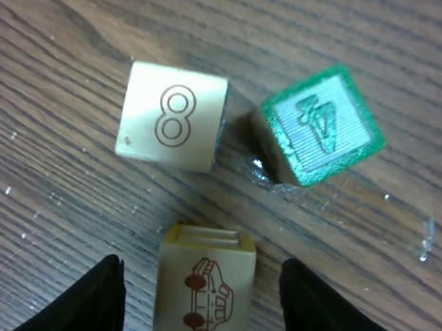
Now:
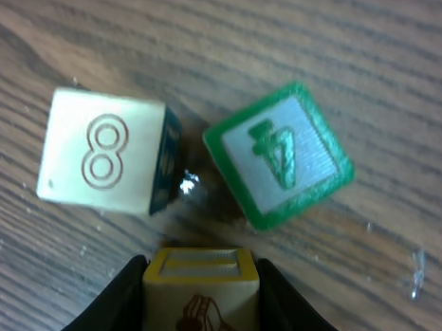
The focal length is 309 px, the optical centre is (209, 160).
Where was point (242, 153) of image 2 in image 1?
[291, 121]
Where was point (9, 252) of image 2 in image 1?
[68, 209]
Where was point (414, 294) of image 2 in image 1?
[422, 257]
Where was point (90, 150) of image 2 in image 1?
[163, 114]
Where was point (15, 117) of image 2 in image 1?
[77, 88]
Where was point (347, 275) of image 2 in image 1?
[366, 239]
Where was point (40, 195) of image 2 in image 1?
[117, 150]
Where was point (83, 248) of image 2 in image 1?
[135, 207]
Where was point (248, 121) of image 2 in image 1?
[297, 95]
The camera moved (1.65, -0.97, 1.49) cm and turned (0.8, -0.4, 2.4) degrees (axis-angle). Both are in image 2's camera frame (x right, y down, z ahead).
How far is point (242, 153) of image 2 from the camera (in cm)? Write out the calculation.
In image 1: (291, 121)
Lens distortion: small
With the camera's turn undone = (291, 121) rotated by (-0.8, 0.4, -2.4) degrees = (292, 122)
Shift in x = 292 − 242 = 50 px
Pixels from centre = 292 − 209 = 83 px
Depth = (focal length × move right − pixels from centre × move ahead) ÷ shift = (309 × 1.65 − 83 × 1.49) ÷ 50 = (509.85 − 123.67) ÷ 50 = 386.18 ÷ 50 = 7.7 cm
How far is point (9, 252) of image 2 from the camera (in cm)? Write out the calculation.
In image 1: (68, 209)
Lens distortion: small
With the camera's turn undone = (68, 209) rotated by (-0.8, 0.4, -2.4) degrees = (73, 219)
Shift in x = 73 − 9 = 64 px
Pixels from centre = 73 − 209 = -136 px
Depth = (focal length × move right − pixels from centre × move ahead) ÷ shift = (309 × 1.65 − (-136) × 1.49) ÷ 64 = (509.85 − (-202.64)) ÷ 64 = 712.49 ÷ 64 = 11.1 cm
